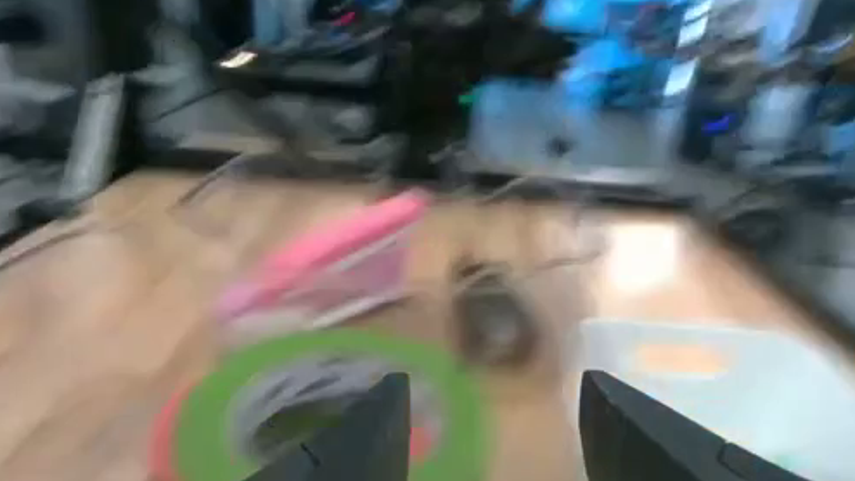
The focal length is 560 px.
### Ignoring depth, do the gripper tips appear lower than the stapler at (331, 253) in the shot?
yes

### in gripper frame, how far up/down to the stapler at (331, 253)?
down 2.0in

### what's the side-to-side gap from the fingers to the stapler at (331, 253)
left 3.6in

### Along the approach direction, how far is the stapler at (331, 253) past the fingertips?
11.0in

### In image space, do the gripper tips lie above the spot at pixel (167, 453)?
yes

